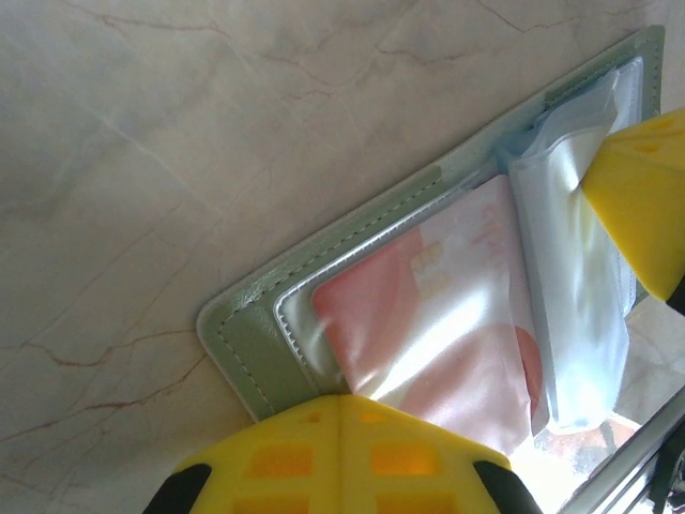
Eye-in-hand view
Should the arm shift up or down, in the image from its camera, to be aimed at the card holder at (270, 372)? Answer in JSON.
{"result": "up"}
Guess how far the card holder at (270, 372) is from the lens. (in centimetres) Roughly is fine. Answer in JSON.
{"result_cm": 8}
